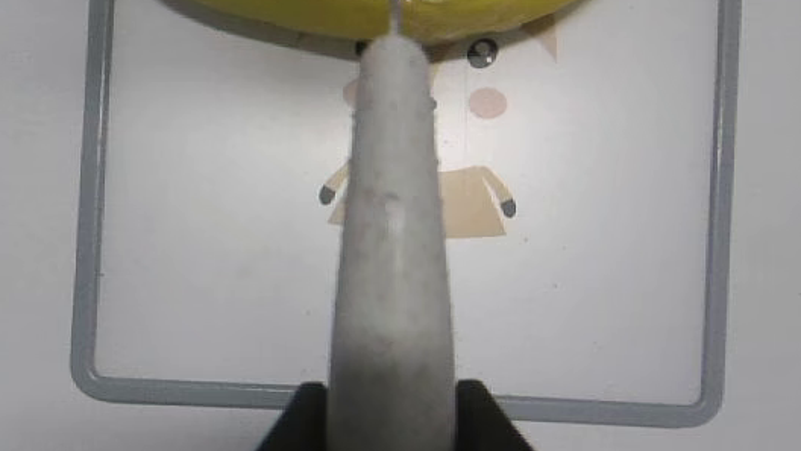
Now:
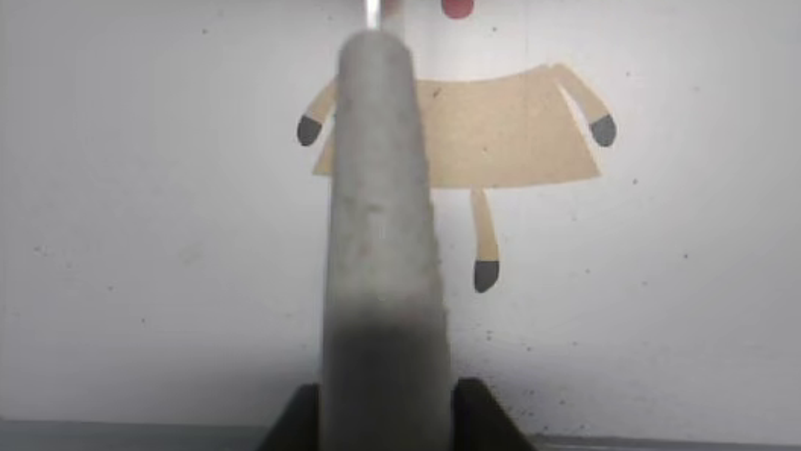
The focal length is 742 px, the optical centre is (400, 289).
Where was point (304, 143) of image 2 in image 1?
[323, 203]
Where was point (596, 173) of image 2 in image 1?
[503, 233]
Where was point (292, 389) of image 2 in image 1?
[307, 361]
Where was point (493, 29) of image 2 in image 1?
[445, 142]
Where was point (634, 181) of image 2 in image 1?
[526, 239]
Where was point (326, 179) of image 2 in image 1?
[337, 227]
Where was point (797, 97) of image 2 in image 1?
[617, 196]
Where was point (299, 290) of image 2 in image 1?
[316, 297]
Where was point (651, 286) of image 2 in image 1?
[534, 302]
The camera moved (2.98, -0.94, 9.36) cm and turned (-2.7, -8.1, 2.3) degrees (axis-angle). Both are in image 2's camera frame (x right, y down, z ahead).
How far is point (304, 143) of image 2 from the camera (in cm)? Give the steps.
Same point in image 1: (323, 203)
Lens distortion: small
Without the rotation = (323, 203) rotated by (2.7, 8.1, -2.3) degrees = (424, 169)
Parallax in x = 424 - 304 = 120 px
Pixels from centre = 424 - 400 = 24 px
Depth = (focal length · move right - pixels from centre · move ahead) / parallax = (742 · 2.98 - 24 · 9.36) / 120 = (2211.16 - 224.64) / 120 = 1986.52 / 120 = 16.6 cm
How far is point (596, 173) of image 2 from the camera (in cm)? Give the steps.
Same point in image 1: (503, 233)
Lens distortion: small
Without the rotation = (503, 233) rotated by (2.7, 8.1, -2.3) degrees = (610, 189)
Parallax in y = 189 - 173 = 16 px
Pixels from centre = 189 - 289 = -100 px
Depth = (focal length · move down - pixels from centre · move ahead) / parallax = (742 · (-0.94) - (-100) · 9.36) / 16 = (-697.48 - (-936)) / 16 = 238.52 / 16 = 14.9 cm
